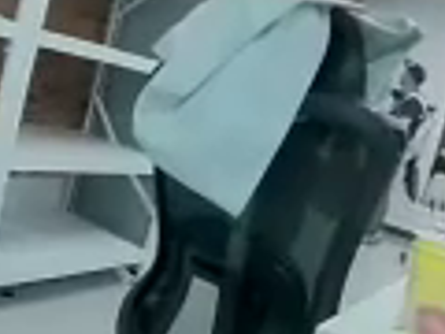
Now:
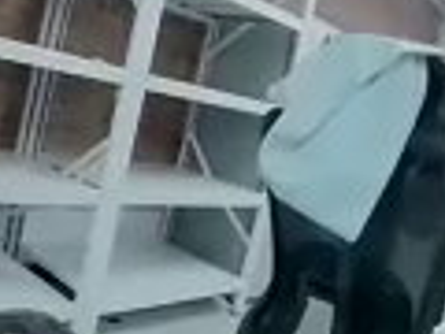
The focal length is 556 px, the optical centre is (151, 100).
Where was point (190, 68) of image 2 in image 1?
[99, 29]
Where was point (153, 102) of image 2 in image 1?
[51, 60]
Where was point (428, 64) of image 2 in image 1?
[331, 15]
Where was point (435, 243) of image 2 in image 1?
[339, 221]
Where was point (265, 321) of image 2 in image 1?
[149, 300]
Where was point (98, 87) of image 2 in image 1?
out of view
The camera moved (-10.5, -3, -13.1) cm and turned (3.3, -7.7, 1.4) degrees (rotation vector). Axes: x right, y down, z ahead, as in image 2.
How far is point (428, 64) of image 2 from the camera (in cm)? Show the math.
In image 1: (331, 15)
Lens distortion: too large to triangulate
Depth by eye ≈ 95.5 cm
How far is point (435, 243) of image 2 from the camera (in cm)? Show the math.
In image 1: (339, 221)
Lens distortion: too large to triangulate
Depth by eye ≈ 91.2 cm
